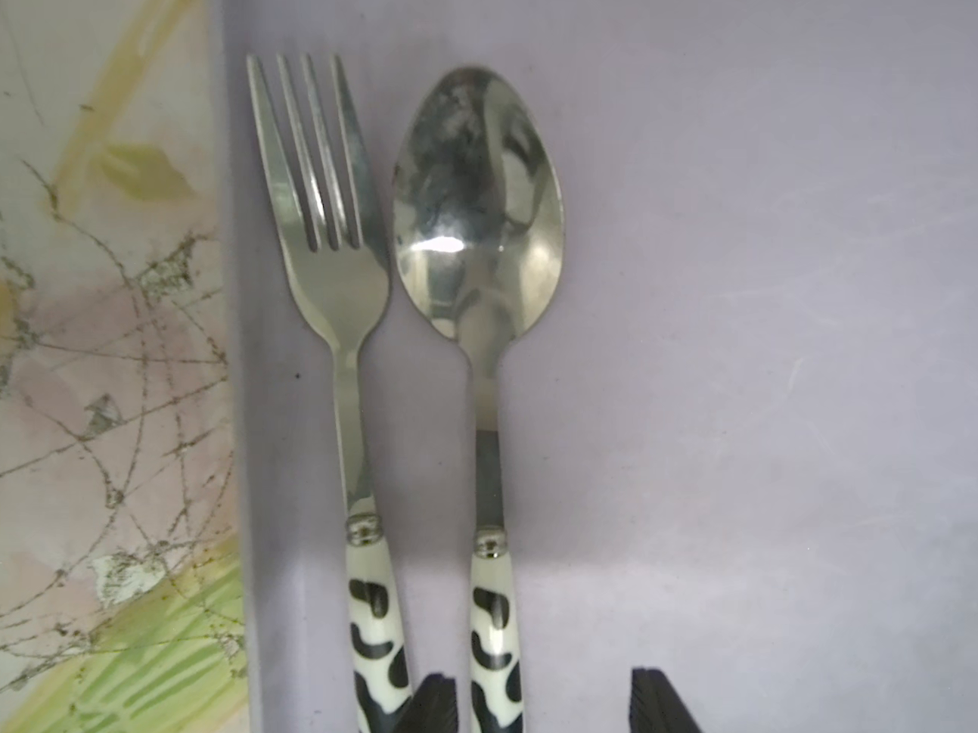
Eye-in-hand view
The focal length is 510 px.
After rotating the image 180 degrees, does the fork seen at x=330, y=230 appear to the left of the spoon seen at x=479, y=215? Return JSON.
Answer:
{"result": "no"}
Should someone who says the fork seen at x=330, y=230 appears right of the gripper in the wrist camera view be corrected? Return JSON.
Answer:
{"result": "yes"}
